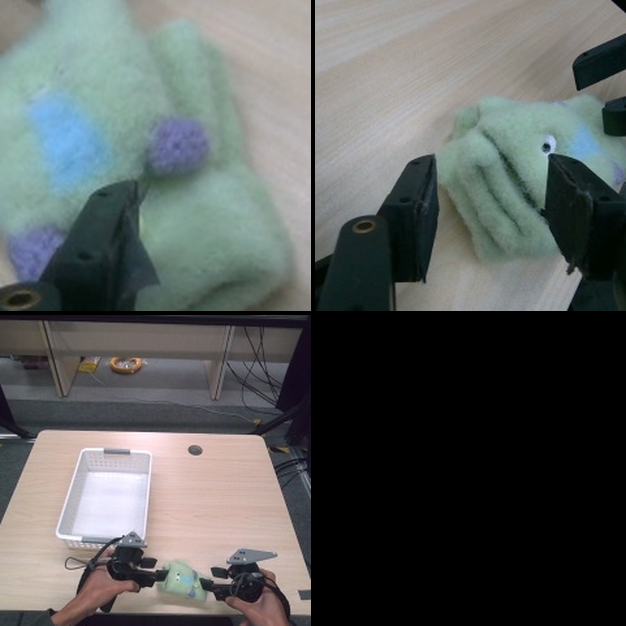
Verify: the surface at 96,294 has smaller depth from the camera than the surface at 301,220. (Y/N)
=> Y
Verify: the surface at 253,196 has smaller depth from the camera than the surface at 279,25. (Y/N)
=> Y
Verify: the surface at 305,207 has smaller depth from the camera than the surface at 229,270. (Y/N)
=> N
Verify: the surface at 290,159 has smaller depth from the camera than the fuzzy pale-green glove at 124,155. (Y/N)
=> N
